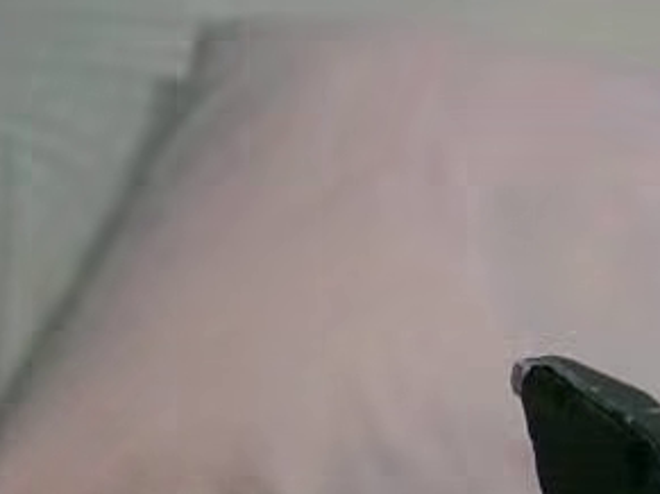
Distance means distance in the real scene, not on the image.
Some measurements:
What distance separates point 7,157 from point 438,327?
around 15.9 inches
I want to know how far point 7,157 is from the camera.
around 25.6 inches
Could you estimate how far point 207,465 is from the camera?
around 13.2 inches
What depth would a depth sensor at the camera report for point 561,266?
around 15.5 inches
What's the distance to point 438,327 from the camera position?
around 14.5 inches
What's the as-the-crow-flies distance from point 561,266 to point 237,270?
around 5.2 inches
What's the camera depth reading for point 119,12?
around 31.0 inches
